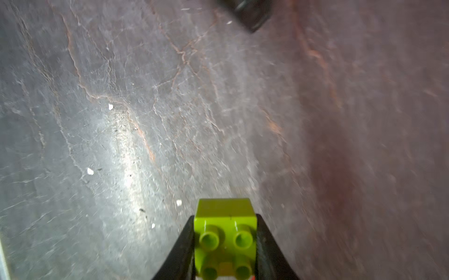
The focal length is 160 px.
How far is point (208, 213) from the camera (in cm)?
7.8
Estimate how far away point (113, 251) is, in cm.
20.5
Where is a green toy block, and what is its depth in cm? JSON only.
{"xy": [225, 224], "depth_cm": 7.5}
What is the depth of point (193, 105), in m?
0.207
